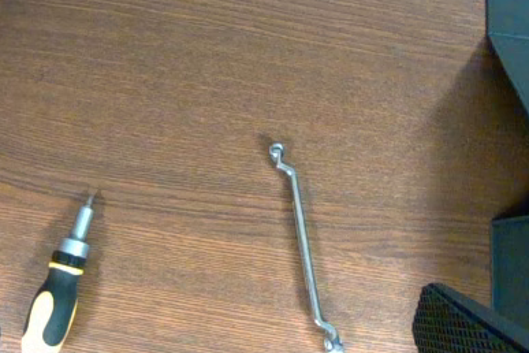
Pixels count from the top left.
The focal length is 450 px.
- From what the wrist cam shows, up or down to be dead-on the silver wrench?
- Down
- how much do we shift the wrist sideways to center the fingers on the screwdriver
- 10.4 centimeters left
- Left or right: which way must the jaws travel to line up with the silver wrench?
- Right
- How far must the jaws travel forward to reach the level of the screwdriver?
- 15.3 centimeters
